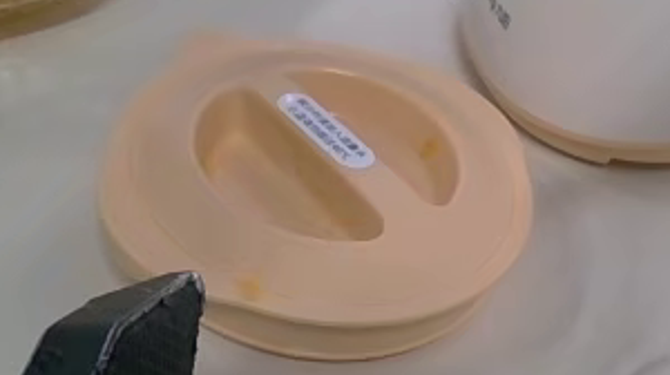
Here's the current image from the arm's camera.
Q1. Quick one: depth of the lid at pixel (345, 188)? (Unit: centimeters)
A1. 26.8 cm from the camera.

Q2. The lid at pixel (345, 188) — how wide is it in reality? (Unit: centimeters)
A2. My estimate is 12.6 cm.

